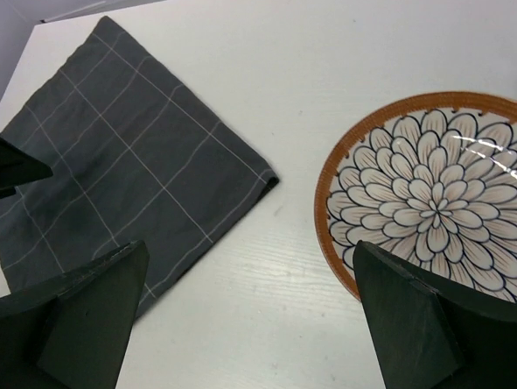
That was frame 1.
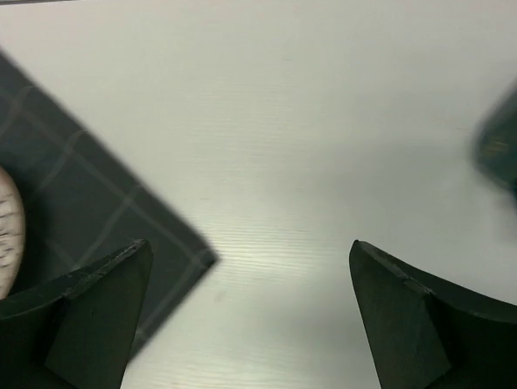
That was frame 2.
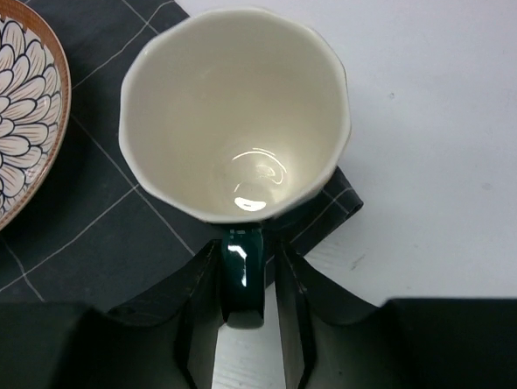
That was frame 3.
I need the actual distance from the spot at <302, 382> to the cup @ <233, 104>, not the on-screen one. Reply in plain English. I'd say 11.3 centimetres.
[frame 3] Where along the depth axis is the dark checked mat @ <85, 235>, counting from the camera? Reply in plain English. Roughly 22.2 centimetres from the viewpoint.
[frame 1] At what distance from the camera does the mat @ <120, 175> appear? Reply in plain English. About 45.7 centimetres from the camera.
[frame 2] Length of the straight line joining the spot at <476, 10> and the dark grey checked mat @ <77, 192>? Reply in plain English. Straight line: 43.7 centimetres.
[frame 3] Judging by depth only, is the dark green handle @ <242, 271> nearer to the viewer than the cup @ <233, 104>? Yes.
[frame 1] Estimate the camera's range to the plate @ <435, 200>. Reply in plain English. It's 30.1 centimetres away.
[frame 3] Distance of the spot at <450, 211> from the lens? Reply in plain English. About 21.7 centimetres.
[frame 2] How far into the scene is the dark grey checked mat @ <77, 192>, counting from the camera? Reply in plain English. Around 35.5 centimetres.
